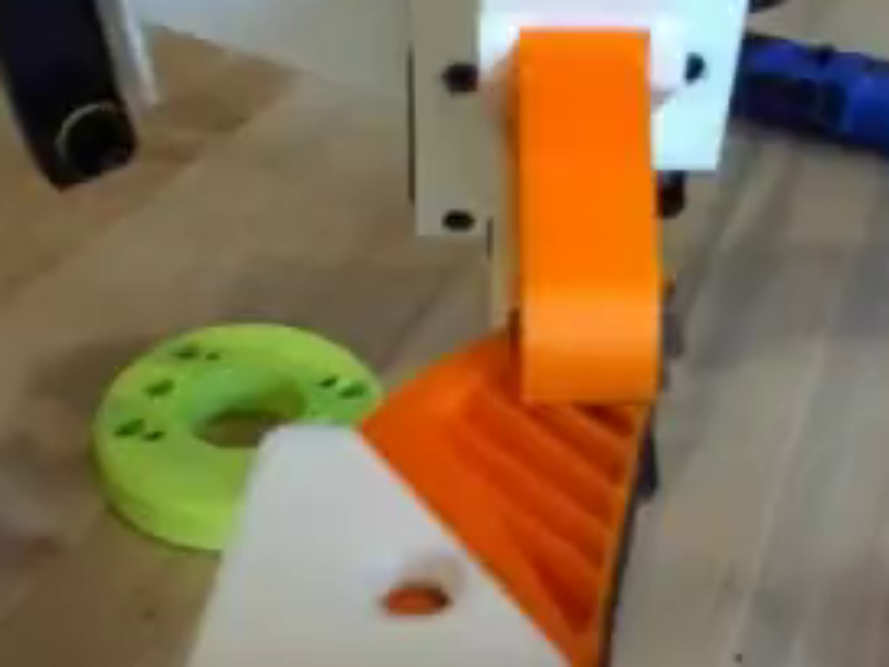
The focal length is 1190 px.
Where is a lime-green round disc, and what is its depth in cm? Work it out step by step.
Position in the image: (233, 380)
Opposite edges: (115, 510), (308, 334)
Apparent size = sqrt((308 - 115)**2 + (510 - 334)**2) = 261 px
Physical size ~ 8.6 cm
Depth = focal length * physical size / apparent size = 1190 * 8.6 / 261 = 39.2 cm
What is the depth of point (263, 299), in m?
0.458
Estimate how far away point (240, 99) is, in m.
0.578
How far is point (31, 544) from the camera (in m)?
0.352
